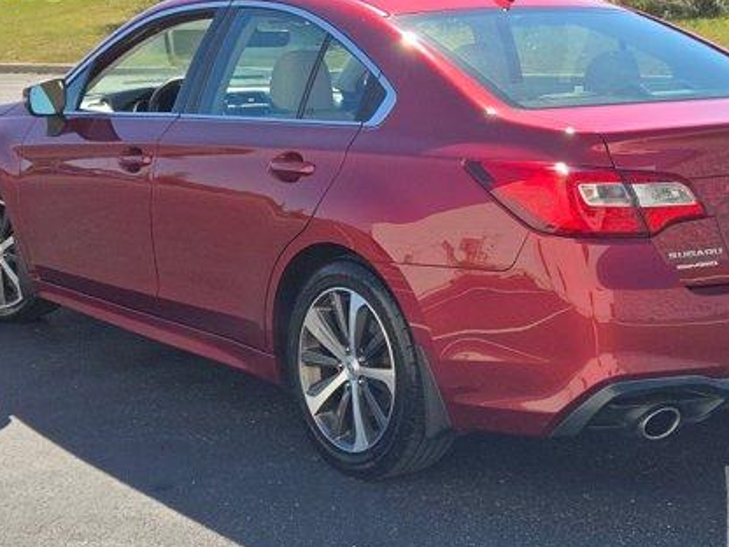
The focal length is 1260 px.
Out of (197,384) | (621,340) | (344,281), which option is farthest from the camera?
(197,384)

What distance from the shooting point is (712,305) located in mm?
3453

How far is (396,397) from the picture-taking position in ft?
12.9

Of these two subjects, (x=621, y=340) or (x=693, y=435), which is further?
(x=693, y=435)

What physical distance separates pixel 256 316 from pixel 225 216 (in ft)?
1.21

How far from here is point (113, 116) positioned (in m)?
5.14

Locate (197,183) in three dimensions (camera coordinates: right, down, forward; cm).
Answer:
(-60, -33, 456)

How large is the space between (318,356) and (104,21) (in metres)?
25.8

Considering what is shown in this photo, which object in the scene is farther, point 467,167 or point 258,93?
point 258,93

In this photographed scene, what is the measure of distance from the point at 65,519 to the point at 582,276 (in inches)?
69.3

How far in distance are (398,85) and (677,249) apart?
3.50ft

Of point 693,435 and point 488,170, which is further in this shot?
point 693,435

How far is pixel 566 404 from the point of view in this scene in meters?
3.51

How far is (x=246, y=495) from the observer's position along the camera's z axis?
13.4 feet

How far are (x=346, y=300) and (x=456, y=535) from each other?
0.83m

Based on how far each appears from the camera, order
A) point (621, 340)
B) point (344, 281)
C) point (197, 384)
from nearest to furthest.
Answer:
point (621, 340) < point (344, 281) < point (197, 384)

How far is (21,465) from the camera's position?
439 cm

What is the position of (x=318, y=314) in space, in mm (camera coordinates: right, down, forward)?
(-152, 135, 4172)

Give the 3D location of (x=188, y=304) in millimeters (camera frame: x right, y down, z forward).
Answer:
(-652, 113, 4722)

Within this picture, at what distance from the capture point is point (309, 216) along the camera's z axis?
408 centimetres

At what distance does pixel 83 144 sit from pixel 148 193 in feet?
1.87

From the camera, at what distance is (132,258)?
4.97 metres

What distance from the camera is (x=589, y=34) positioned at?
4.53 metres
